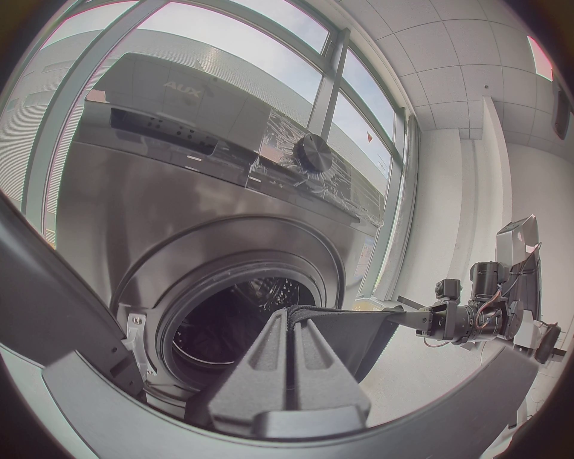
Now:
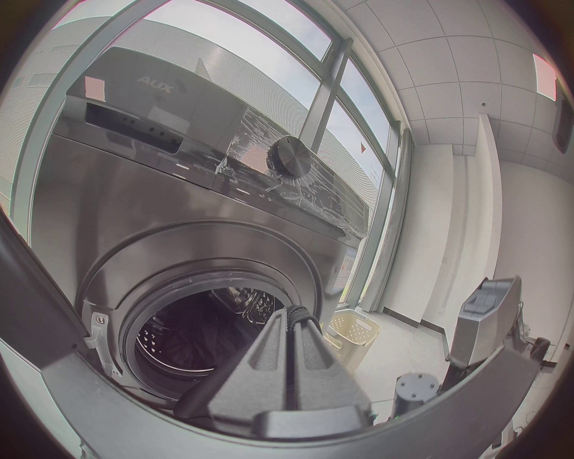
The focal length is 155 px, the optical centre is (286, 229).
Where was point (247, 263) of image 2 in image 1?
[279, 254]
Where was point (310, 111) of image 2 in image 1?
[314, 104]
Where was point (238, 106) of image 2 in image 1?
[264, 108]
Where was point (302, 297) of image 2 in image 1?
[327, 285]
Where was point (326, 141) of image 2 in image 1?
[333, 132]
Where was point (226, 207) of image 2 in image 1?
[260, 203]
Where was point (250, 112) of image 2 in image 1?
[274, 113]
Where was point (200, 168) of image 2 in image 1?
[235, 167]
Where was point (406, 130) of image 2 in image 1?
[411, 116]
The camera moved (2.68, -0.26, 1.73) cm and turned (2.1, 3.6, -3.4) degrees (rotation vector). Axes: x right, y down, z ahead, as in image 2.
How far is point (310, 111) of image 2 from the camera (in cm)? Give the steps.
Same point in image 1: (314, 104)
Lens distortion: too large to triangulate
Estimated depth ≈ 100.1 cm
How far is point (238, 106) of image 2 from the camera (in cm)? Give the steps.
Same point in image 1: (264, 108)
Lens distortion: too large to triangulate
Estimated depth ≈ 15.5 cm
